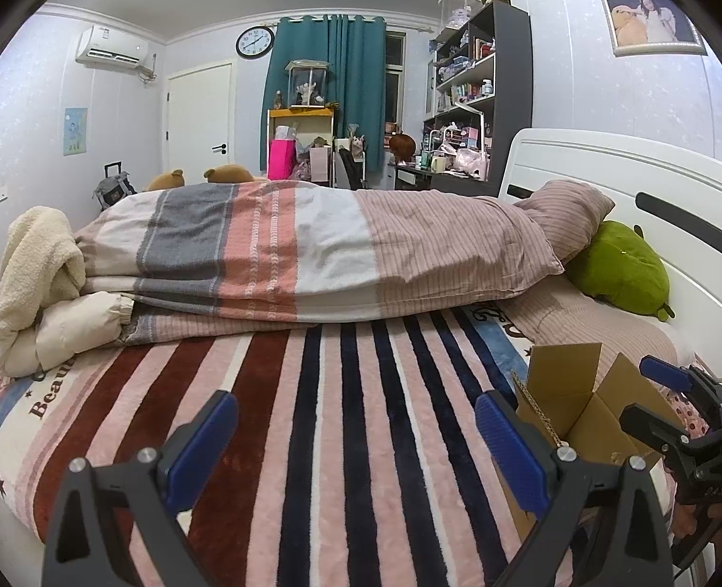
From this vantage point, how far off is the spot at (420, 81)?
~240 centimetres.

depth of the spot at (296, 129)
~249 centimetres.

What's the depth to the spot at (287, 78)?
~221 centimetres.

Verify: the spot at (377, 71) has smaller depth from the camera than the spot at (496, 206). True or false?
False.

Looking at this photo, what's the depth of the spot at (250, 521)?
~23 centimetres.

